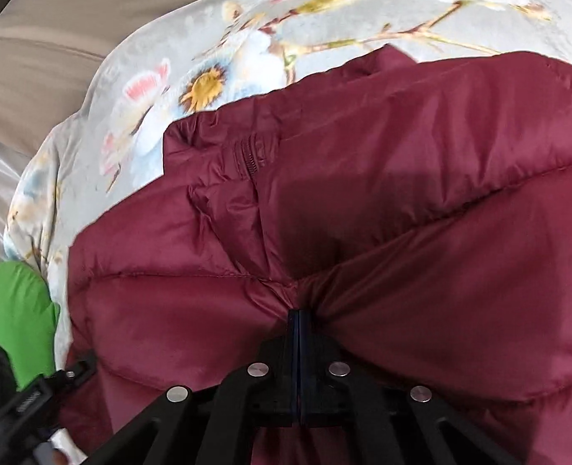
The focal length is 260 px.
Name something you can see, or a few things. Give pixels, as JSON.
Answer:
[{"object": "jacket", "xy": [426, 182]}, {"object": "green garment", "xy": [19, 307]}]

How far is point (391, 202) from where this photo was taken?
9.8 cm

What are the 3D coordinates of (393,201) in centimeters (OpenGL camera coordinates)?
(4.3, 1.3, -9.7)

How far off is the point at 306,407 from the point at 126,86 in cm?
51.3

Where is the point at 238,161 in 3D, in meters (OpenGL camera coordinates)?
(-0.028, 0.042, -0.147)

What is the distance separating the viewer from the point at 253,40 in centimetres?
22.3

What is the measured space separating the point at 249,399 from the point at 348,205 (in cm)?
8.2

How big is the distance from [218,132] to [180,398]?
16.0 centimetres

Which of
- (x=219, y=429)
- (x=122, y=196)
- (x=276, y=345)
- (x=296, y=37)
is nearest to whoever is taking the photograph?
(x=219, y=429)

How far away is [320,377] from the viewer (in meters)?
0.073

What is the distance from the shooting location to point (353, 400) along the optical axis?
0.057 metres

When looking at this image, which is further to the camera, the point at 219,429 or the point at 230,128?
the point at 230,128

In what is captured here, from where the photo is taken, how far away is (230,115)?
16.6 cm

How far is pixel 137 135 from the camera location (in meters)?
0.306

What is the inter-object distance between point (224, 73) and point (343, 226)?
23.4 centimetres

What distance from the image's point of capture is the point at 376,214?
0.333ft

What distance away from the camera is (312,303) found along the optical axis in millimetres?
117

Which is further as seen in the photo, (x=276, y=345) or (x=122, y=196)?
(x=122, y=196)
